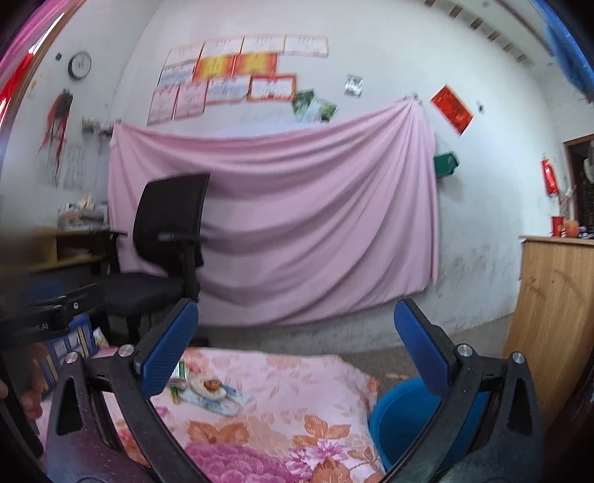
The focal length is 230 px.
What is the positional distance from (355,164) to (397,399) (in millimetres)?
1047

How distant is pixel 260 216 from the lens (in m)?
1.079

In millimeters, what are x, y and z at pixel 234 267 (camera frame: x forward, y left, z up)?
(1071, 286, -150)

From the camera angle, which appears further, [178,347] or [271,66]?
[271,66]

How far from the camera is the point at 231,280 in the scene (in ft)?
3.489

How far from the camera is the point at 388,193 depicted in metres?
1.086

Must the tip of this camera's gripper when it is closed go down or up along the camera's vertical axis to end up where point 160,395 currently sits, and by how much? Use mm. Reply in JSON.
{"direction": "down", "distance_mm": 183}

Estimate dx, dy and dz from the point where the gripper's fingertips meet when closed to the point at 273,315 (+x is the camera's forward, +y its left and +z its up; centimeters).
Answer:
(94.4, 10.0, -35.2)

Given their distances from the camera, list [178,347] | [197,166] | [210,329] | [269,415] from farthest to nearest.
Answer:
[210,329]
[197,166]
[269,415]
[178,347]

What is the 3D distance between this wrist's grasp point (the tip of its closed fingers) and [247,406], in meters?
0.233

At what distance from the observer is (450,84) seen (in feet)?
3.747

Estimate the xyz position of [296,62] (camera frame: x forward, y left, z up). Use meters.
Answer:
(1.109, -0.017, 1.073)

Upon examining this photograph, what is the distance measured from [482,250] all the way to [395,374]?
1.033 metres

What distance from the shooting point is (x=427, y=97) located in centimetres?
114.0

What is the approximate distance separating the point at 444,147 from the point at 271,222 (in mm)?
1147

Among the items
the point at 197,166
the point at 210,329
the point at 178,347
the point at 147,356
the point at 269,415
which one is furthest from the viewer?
the point at 210,329

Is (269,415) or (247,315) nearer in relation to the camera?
(269,415)

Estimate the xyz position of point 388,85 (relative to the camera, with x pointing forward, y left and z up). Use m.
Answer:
(1.130, -0.613, 0.971)

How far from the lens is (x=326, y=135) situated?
108.5 centimetres

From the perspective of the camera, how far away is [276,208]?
3.564 feet

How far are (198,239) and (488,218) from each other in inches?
70.46

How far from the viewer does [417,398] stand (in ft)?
0.940

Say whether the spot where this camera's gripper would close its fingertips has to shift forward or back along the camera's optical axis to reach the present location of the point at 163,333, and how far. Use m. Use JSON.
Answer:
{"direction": "back", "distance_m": 0.054}

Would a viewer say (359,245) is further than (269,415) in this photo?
Yes

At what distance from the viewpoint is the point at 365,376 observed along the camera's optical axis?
37.4cm

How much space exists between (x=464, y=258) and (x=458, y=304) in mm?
315

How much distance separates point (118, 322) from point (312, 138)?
165.1 cm
